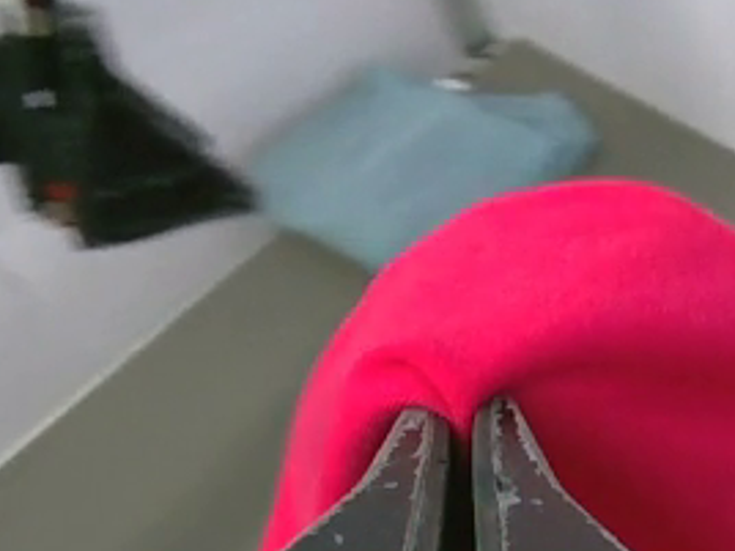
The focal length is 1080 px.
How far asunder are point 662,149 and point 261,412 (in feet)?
1.23

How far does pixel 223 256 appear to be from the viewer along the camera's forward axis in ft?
3.16

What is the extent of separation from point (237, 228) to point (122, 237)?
494 millimetres

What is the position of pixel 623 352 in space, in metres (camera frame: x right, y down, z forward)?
(0.036, 0.011, 0.148)

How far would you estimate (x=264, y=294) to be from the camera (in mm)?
904

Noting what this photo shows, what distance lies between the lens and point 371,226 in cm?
83.5

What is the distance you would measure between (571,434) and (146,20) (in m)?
0.78

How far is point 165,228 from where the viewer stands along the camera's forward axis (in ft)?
1.62

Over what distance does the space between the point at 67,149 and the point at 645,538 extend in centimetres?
35.9

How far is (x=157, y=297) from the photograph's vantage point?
100.7 cm

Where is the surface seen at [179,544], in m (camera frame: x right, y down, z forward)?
(-0.132, 0.191, 0.785)

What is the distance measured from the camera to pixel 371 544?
93 mm

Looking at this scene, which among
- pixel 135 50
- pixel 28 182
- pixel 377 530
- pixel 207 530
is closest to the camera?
pixel 377 530

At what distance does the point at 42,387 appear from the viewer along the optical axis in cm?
99.0

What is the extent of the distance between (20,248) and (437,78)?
1.359 ft

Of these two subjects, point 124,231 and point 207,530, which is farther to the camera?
point 207,530

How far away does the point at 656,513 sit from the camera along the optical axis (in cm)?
14.8

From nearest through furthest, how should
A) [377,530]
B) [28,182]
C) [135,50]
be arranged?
1. [377,530]
2. [28,182]
3. [135,50]

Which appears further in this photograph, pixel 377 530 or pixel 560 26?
pixel 560 26

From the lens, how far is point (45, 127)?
1.511ft

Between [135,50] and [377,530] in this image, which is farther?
[135,50]

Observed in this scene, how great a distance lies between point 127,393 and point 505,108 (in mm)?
389

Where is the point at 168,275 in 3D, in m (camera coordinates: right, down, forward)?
(-0.177, 0.000, 1.001)
